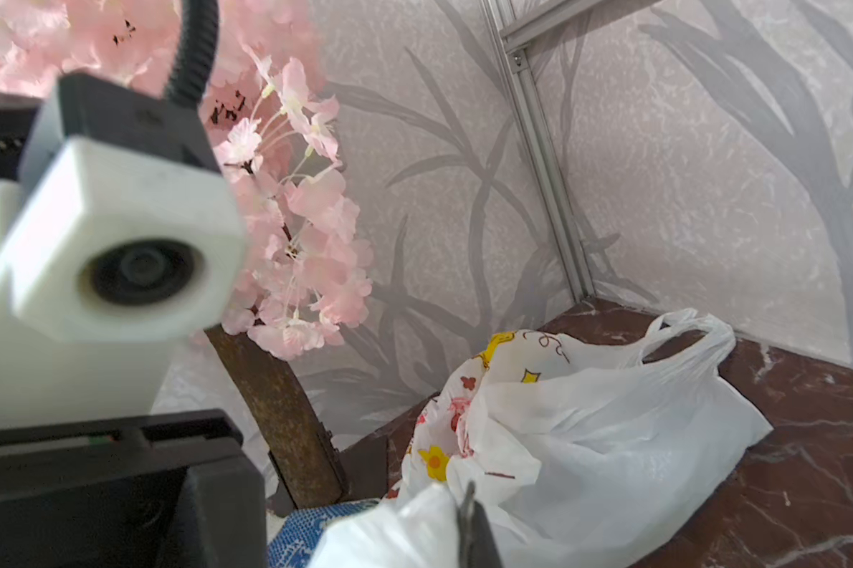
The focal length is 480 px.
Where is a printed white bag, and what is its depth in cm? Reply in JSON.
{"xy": [596, 442], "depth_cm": 42.5}
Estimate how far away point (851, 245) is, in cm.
42.9
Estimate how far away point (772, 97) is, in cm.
44.0
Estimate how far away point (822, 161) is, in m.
0.424
